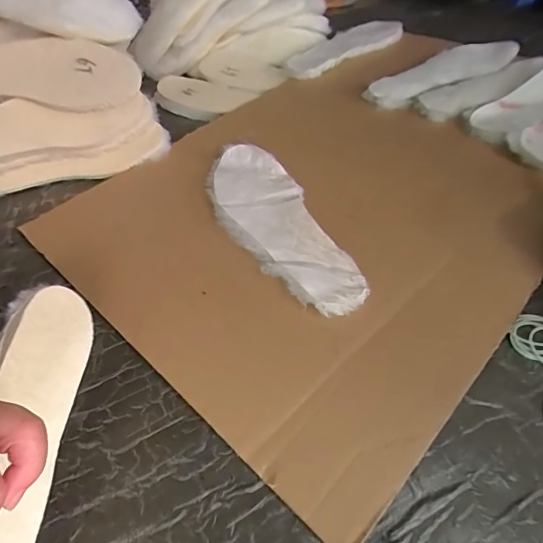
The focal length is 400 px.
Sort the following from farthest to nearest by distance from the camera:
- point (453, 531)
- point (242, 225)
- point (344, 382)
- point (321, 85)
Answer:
1. point (321, 85)
2. point (242, 225)
3. point (344, 382)
4. point (453, 531)

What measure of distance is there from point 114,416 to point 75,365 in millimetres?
65

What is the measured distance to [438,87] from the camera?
2.083ft

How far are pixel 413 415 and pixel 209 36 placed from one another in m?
0.749

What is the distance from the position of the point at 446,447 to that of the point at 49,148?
1.898 ft

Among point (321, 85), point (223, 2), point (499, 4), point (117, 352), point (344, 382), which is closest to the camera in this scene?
point (344, 382)

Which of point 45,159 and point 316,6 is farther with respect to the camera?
point 316,6

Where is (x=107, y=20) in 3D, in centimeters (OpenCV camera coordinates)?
(-21.8, -33.5, 53.9)

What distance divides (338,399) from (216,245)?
0.220 metres

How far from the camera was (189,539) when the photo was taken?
0.280 m

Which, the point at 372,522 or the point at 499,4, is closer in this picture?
the point at 372,522

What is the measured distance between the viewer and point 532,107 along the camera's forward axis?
573 mm

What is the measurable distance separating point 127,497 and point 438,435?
9.52 inches

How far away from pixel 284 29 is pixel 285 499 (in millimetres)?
840

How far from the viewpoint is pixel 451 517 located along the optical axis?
28.1cm

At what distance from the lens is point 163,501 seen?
0.971 ft

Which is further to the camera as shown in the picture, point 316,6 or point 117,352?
point 316,6

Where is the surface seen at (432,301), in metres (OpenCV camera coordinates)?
(0.158, 0.029, 0.397)

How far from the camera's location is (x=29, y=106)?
0.534 m

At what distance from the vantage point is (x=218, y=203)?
0.486 meters

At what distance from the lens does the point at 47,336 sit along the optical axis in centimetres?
28.4

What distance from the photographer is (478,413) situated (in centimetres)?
33.0

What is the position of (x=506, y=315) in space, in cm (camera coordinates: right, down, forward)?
(22.3, 4.2, 38.3)
